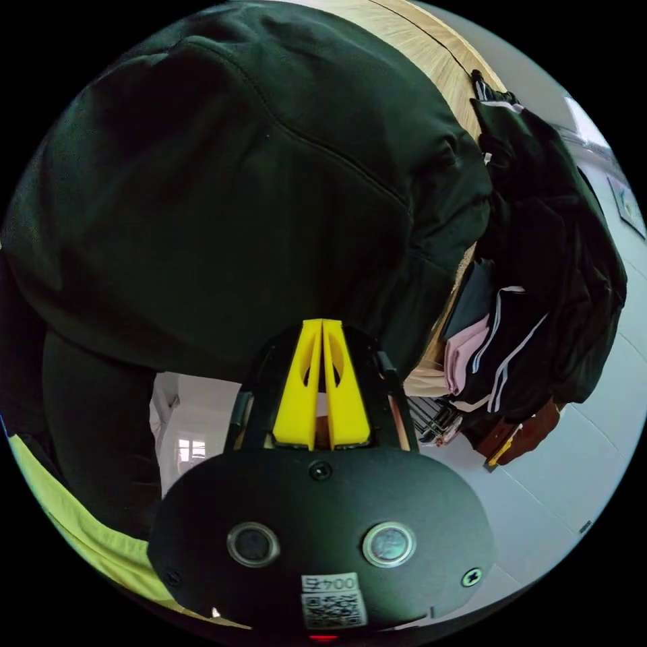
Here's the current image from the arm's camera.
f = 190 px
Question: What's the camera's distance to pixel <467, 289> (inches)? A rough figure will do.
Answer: Looks like 11 inches.

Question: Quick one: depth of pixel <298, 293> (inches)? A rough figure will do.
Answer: Somewhere near 6 inches.

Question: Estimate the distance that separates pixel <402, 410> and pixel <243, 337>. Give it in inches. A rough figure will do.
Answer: 5 inches or so.

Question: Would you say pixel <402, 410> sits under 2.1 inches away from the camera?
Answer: no

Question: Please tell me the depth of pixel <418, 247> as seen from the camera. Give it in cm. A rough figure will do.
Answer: Around 19 centimeters.

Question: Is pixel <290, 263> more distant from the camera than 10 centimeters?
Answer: yes

